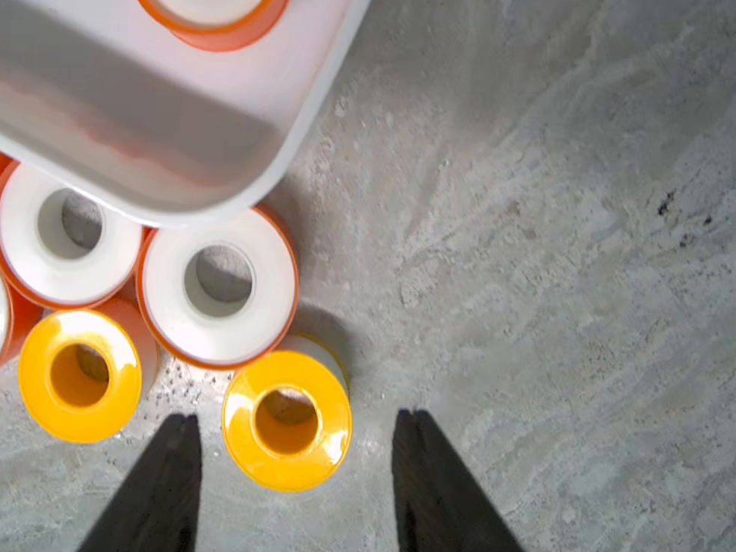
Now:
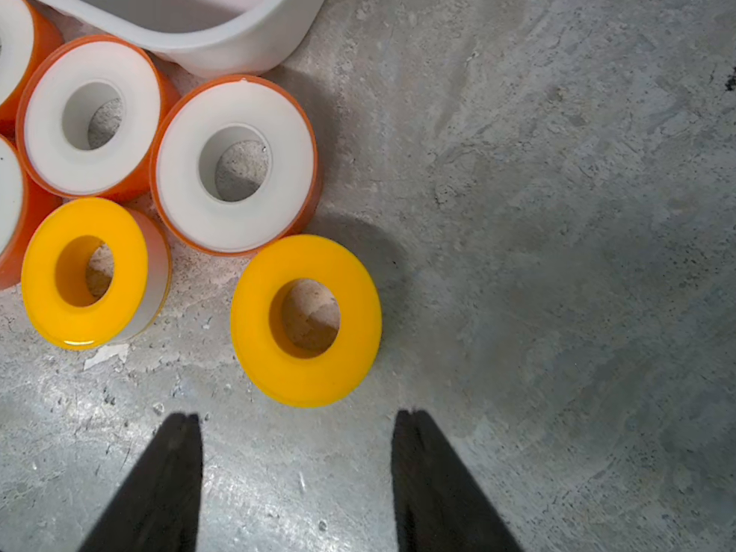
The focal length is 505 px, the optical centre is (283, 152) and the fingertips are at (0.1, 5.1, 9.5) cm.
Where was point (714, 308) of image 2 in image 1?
[613, 395]
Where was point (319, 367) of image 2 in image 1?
[298, 461]
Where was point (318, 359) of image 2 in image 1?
[298, 455]
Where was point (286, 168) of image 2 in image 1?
[270, 288]
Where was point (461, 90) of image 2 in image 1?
[430, 197]
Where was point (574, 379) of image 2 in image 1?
[500, 446]
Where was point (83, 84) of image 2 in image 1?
[55, 190]
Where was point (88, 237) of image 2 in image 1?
[80, 344]
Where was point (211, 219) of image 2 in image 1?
[200, 334]
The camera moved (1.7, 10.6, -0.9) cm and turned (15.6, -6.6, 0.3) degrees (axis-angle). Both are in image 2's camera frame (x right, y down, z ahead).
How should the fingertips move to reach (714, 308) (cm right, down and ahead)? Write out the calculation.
Match in image 1: (613, 395)
Lens distortion: small
Without the rotation = (613, 395) rotated by (-15.6, 6.6, -0.3) degrees = (791, 633)
Shift in y = 633 - 308 = 325 px
Pixels from centre = 633 - 152 = 481 px
Depth = (focal length · move down - pixels from centre · move ahead) / shift = (505 · 10.6 - 481 · (-0.9)) / 325 = (5353 - (-432.9)) / 325 = 5785.9 / 325 = 17.8 cm
Right of the camera ≈ 15.2 cm
Down from the camera ≈ 5.1 cm
Offset = (right, down, depth) - fingertips = (15.2, 5.1, 17.8) - (0.1, 5.1, 9.5) = (15.1, 0.0, 8.3) cm
Between the fingers? no
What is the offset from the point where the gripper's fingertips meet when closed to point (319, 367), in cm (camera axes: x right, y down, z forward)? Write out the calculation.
Match in image 1: (298, 461)
Lens distortion: small
Without the rotation = (298, 461) rotated by (-15.6, 6.6, -0.3) degrees = (371, 700)
Shift in y = 700 - 367 = 333 px
Pixels from centre = 700 - 152 = 548 px
Depth = (focal length · move down - pixels from centre · move ahead) / shift = (505 · 10.6 - 548 · (-0.9)) / 333 = (5353 - (-493.2)) / 333 = 5846.2 / 333 = 17.6 cm
Right of the camera ≈ 1.2 cm
Down from the camera ≈ 7.0 cm
Offset = (right, down, depth) - fingertips = (1.2, 7.0, 17.6) - (0.1, 5.1, 9.5) = (1.1, 1.9, 8.1) cm
Between the fingers? no
